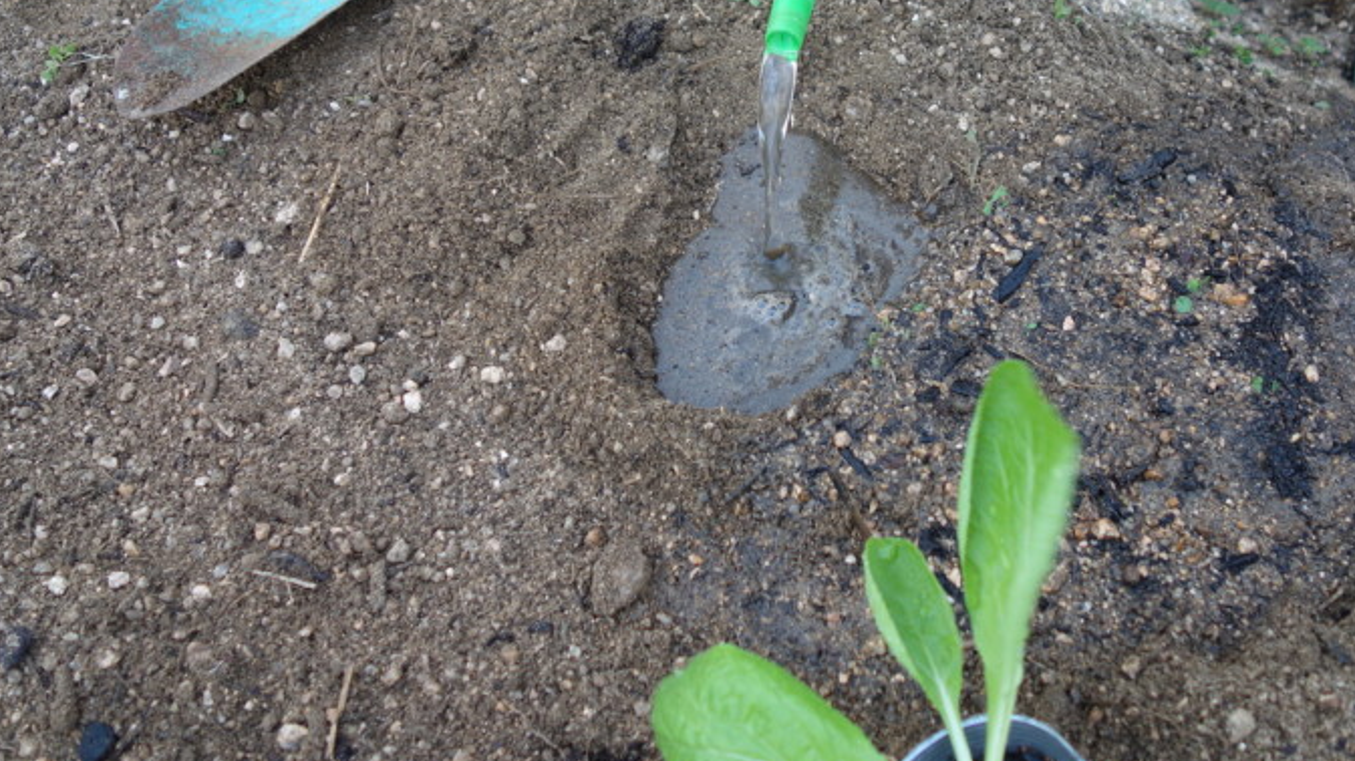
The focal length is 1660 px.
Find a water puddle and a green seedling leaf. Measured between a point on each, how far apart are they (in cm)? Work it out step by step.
Water puddle: pixel (786, 294), depth ≈ 84.4 cm
Green seedling leaf: pixel (1011, 532), depth ≈ 54.2 cm
Gap in the image plane ≈ 9.1 cm
Depth gap = 84.4 − 54.2 = 30.2 cm
Straight-line distance = √(gap in the image plane² + depth gap²) = √(9.1² + 30.2²) = 31.5 cm
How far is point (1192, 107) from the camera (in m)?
0.896
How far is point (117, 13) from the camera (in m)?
0.918
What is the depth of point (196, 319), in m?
0.826
